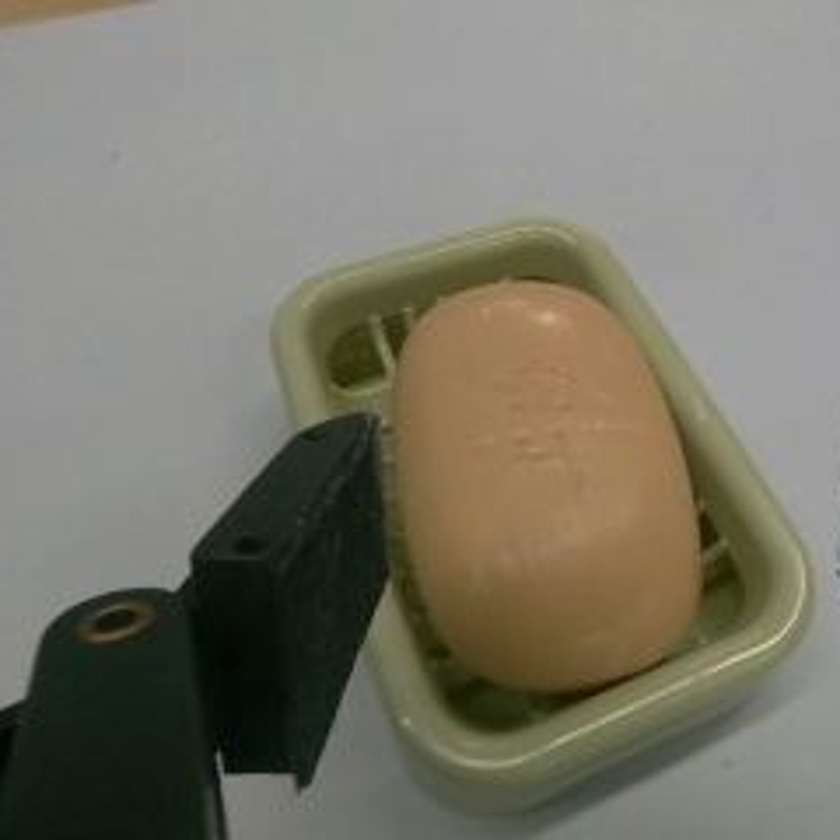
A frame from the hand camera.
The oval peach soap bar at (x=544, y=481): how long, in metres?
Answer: 0.085 metres
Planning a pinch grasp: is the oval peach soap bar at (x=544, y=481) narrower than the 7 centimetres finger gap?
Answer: yes
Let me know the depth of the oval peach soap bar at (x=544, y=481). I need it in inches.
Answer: 5.4 inches
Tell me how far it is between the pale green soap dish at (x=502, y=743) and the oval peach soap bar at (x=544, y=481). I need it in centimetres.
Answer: 4.5 centimetres
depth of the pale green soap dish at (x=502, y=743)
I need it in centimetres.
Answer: 12.7 centimetres
